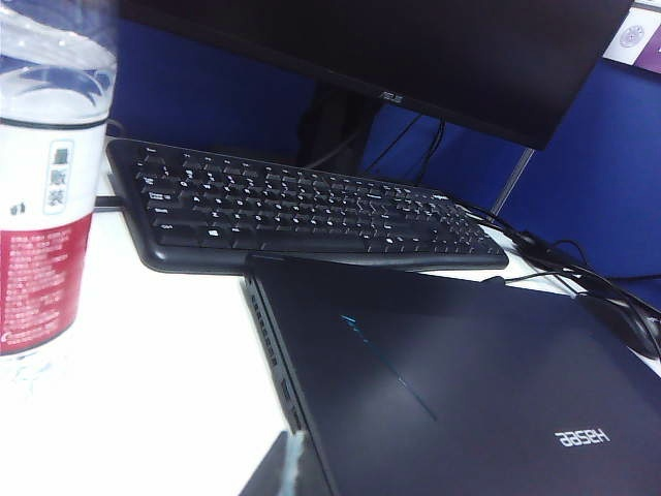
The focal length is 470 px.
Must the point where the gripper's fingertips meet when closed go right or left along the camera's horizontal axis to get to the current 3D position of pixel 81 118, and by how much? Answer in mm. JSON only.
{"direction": "left", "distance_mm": 72}

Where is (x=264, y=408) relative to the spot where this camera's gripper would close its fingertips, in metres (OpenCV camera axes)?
(-0.030, 0.047, 0.156)

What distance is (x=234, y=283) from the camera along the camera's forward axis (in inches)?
13.38

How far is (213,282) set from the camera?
0.33 metres

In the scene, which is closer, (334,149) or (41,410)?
(41,410)

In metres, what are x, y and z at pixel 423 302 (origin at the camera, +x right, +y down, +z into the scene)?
(0.069, 0.043, 0.383)

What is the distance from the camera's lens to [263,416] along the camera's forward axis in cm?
24.6

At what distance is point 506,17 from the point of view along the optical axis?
0.51 meters

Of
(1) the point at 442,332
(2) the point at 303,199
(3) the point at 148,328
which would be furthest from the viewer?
(2) the point at 303,199

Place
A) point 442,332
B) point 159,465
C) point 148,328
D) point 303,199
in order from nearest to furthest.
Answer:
point 159,465 < point 148,328 < point 442,332 < point 303,199

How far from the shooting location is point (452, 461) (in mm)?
248

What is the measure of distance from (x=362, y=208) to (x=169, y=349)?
282 mm

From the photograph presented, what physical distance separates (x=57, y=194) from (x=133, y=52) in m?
0.38

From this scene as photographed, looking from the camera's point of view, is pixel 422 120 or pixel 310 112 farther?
pixel 422 120

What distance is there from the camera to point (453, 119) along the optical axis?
558 millimetres

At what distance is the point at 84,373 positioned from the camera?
0.23 metres

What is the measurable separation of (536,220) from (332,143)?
54.1 centimetres

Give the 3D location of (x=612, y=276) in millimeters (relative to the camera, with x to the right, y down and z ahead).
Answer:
(459, 45, 792)

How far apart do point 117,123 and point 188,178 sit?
0.17m

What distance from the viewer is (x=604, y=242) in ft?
2.64

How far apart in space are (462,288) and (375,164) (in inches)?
13.61

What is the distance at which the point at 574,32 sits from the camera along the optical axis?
1.874 ft

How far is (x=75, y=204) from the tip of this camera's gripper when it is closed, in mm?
120

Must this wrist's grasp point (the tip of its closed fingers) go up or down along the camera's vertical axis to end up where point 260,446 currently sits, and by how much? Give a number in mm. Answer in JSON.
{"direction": "down", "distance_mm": 58}

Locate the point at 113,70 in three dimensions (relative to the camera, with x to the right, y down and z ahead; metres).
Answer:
(-0.076, -0.060, 0.159)

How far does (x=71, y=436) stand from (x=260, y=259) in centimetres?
16.1

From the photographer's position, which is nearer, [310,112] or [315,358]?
[315,358]
